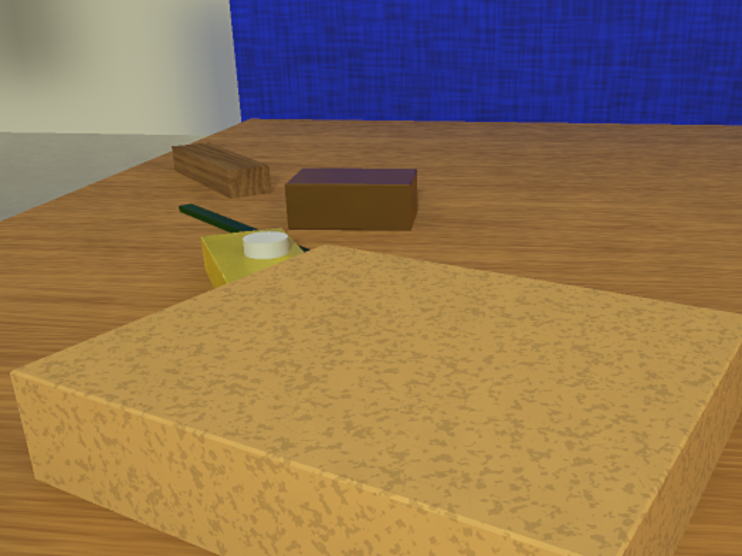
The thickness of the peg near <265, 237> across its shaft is 0.021 m.
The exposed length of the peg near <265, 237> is 0.008 m.
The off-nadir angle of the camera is 71°.
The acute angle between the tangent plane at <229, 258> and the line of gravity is 90°.
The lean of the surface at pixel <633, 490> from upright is 90°.
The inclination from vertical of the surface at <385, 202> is 0°.
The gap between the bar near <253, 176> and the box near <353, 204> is 0.063 m.
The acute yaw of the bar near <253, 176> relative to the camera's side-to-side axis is 60°.
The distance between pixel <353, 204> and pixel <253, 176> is 0.128 m.
